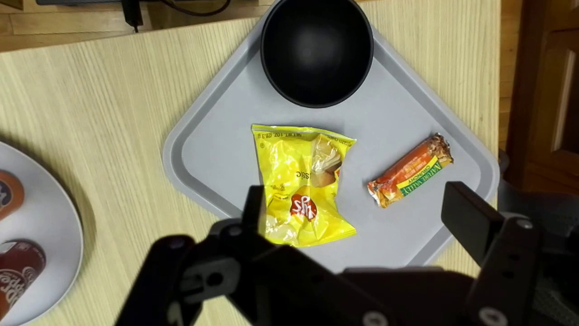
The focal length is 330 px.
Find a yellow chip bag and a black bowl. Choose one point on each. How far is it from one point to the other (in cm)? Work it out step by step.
Yellow chip bag: pixel (294, 172), depth ~ 40.6 cm
Black bowl: pixel (316, 50), depth ~ 39.7 cm
Gap across the image ~ 15.0 cm
Depth gap = 40.6 - 39.7 = 0.9 cm
Distance = sqrt(gap across the image**2 + depth gap**2) = sqrt(15.0**2 + 0.9**2) = 15.0 cm
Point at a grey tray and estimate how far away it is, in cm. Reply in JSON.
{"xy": [384, 112], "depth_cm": 44.4}
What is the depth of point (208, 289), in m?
0.106
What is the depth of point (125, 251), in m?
0.435
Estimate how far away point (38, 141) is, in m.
0.384
